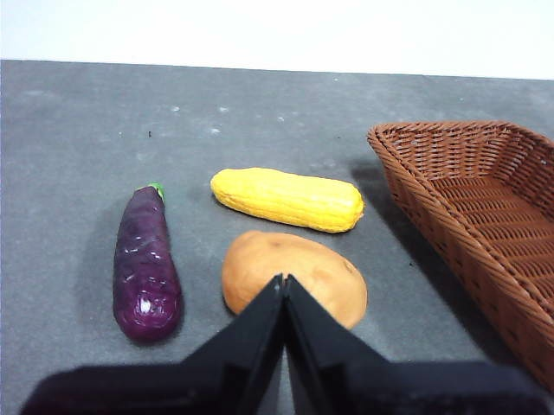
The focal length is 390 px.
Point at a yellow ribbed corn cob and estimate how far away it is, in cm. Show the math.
Pixel: (287, 199)
Edges: (211, 182), (363, 212)
Span in the image = sqrt((363 - 211)^2 + (212 - 182)^2) = 155 px
Physical span: about 13.7 cm
Depth = focal length * physical span / span in the image = 390 * 13.7 / 155 = 34.5 cm
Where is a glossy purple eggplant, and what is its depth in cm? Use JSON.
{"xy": [145, 269], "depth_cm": 24.2}
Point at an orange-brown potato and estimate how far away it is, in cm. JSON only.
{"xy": [316, 270], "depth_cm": 22.8}
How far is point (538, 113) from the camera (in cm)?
67.7
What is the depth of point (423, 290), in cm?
29.9
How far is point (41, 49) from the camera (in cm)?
62.9
